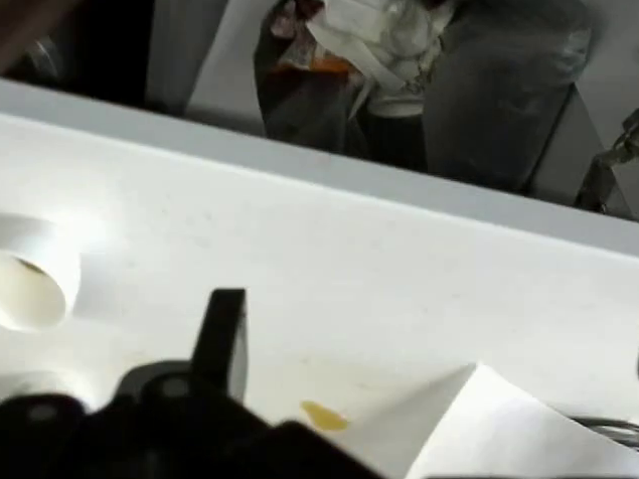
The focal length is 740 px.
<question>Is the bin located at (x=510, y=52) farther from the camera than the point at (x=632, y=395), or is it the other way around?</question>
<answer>The bin located at (x=510, y=52)</answer>
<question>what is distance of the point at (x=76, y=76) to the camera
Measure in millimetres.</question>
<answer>651 mm</answer>
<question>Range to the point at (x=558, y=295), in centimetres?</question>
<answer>44.5 cm</answer>
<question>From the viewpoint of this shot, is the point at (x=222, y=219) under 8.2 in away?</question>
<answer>No</answer>
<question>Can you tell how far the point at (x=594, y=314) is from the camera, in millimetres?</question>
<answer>452 mm</answer>
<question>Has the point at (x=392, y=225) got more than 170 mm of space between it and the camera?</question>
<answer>Yes</answer>
